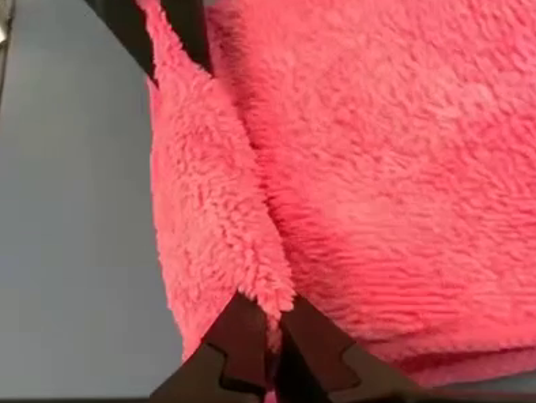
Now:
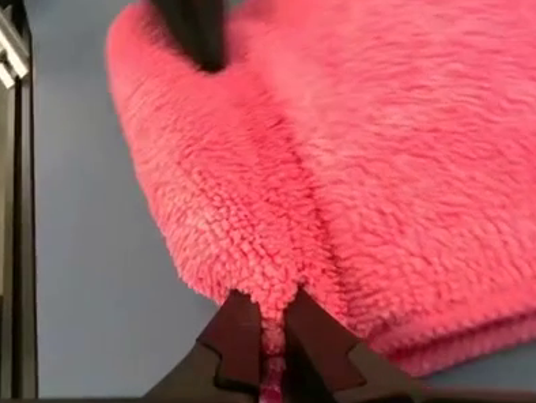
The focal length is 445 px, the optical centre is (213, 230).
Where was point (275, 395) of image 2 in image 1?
on the gripper
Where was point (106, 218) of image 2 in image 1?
[35, 223]
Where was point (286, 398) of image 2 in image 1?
on the gripper
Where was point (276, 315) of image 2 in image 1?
on the gripper
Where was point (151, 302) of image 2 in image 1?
[56, 321]
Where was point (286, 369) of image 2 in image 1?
on the gripper
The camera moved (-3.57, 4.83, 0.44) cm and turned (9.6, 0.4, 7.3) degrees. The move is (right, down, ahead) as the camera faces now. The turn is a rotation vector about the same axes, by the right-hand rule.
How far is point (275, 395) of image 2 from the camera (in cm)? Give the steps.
In image 1: it moves with the camera, so can't triangulate
Depth ≈ 9.7 cm
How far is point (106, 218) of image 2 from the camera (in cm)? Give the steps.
In image 1: (35, 223)
Lens distortion: small
Without the rotation = (35, 223) rotated by (-9.6, -0.4, -7.3) degrees = (34, 321)
Parallax in y = 321 − 218 = 103 px
Pixels from centre = 321 − 230 = 91 px
Depth = (focal length × move down − pixels from centre × move ahead) / parallax = (445 × 4.83 − 91 × 0.44) / 103 = (2149.35 − 40.04) / 103 = 2109.31 / 103 = 20.5 cm
